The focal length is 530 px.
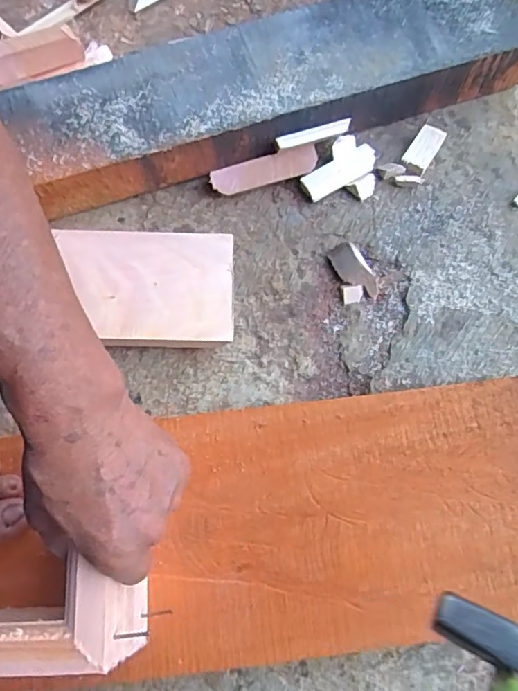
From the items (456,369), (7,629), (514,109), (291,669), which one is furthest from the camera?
(514,109)

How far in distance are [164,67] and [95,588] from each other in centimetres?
47.5

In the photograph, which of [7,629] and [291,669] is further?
[291,669]

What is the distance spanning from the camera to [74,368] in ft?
0.94

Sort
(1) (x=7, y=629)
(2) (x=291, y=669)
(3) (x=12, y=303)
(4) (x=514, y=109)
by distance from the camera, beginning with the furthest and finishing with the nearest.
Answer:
(4) (x=514, y=109), (2) (x=291, y=669), (1) (x=7, y=629), (3) (x=12, y=303)

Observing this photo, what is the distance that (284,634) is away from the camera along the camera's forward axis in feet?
1.32

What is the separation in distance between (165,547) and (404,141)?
467mm

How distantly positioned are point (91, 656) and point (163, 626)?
110mm

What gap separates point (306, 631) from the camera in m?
0.40

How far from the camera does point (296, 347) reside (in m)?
0.51

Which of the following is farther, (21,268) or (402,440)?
(402,440)

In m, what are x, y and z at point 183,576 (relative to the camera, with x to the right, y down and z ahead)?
(-0.059, 0.180, 0.418)

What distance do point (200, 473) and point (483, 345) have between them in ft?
0.94

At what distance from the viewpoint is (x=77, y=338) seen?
29.0 centimetres

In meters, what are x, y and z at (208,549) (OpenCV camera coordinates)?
(-0.040, 0.162, 0.424)

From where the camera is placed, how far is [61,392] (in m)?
0.28

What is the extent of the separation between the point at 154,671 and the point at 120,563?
154 mm

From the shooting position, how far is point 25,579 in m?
0.42

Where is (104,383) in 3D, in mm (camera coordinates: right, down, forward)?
(-86, 21, 296)

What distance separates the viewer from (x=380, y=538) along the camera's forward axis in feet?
1.39

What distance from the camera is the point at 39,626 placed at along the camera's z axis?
0.31 m

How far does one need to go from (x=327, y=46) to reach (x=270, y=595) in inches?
20.27

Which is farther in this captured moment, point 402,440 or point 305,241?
point 305,241
